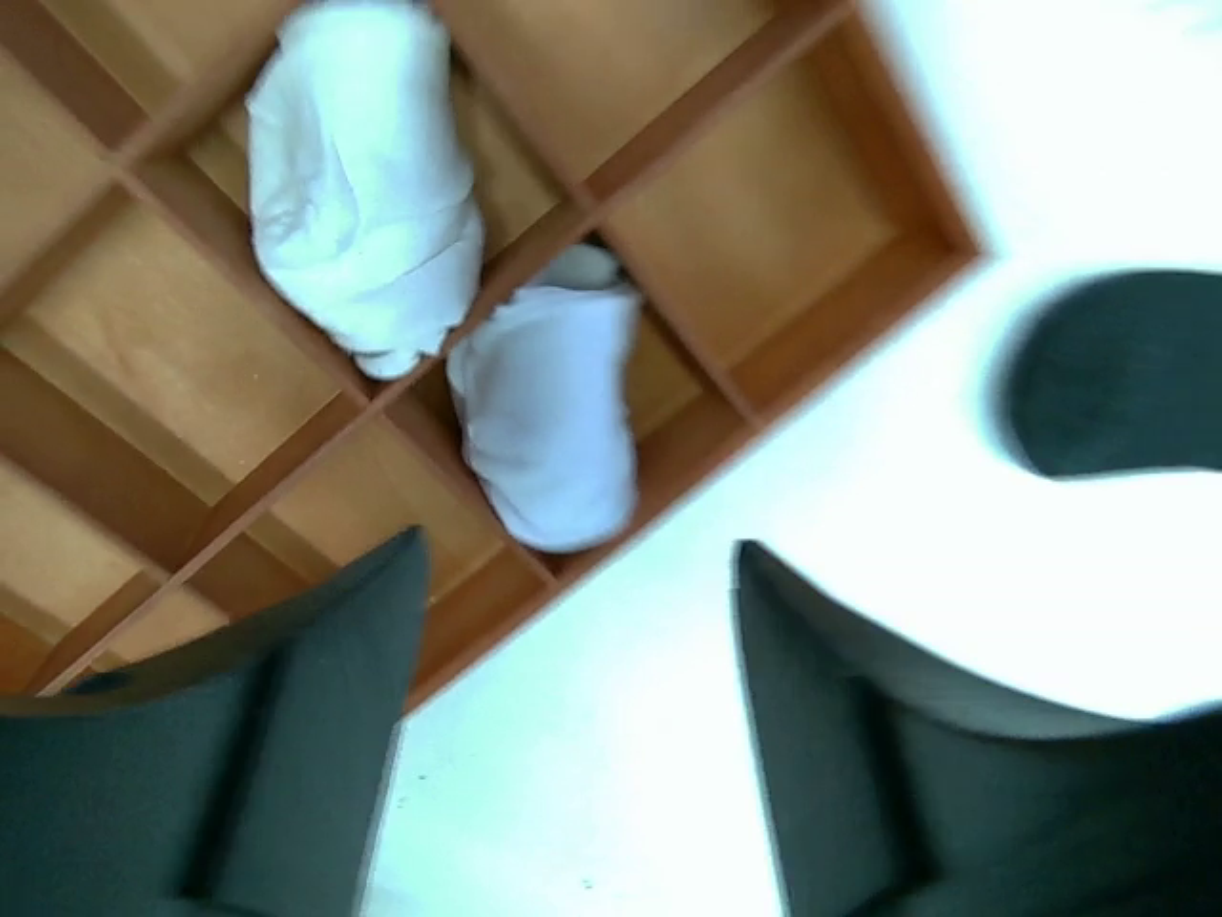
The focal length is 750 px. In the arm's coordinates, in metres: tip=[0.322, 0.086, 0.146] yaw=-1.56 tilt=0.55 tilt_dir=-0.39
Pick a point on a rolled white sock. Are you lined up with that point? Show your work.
Rolled white sock: pixel (550, 411)
Spot straight below the gripper: (528, 425)
Gap right in the picture ≈ 0.007 m
Gap up in the picture ≈ 0.005 m
Picture right, in the arm's axes = (cos(yaw), sin(yaw)) = (cos(-1.56), sin(-1.56)) = (0.011, -1.000)
Picture up, in the arm's axes = (-sin(yaw), cos(yaw)) = (1.000, 0.011)
Move = gap right · picture right + gap up · picture up = 0.007 · (0.011, -1.000) + 0.005 · (1.000, 0.011) = (0.005, -0.007) m
Goal = tip + move = (0.322, 0.086) + (0.005, -0.007) = (0.327, 0.079) m
Distance to move = √(0.005² + (-0.007)²) = 0.009 m
Lined up (within 0.02 m)? 0.009 < 0.02, so yes
